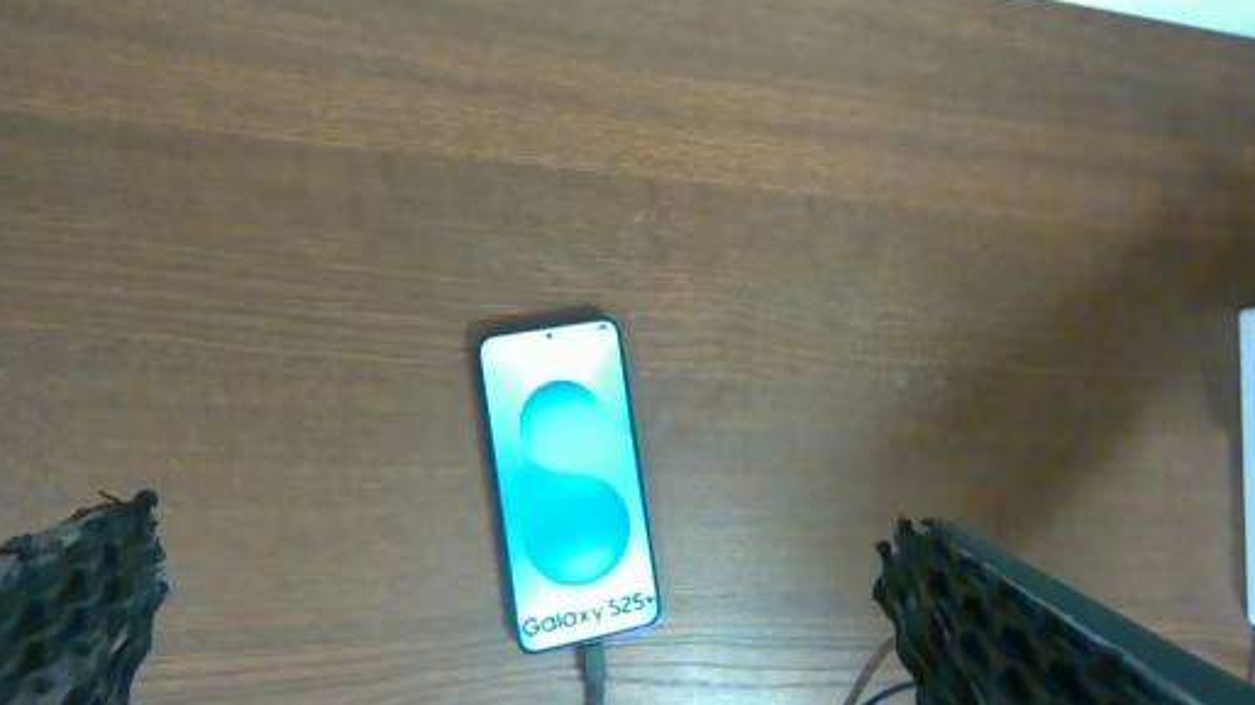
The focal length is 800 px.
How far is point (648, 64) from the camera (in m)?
0.44
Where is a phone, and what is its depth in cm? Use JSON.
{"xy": [550, 369], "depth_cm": 39.7}
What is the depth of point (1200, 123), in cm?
53.9
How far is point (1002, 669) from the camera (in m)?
0.08
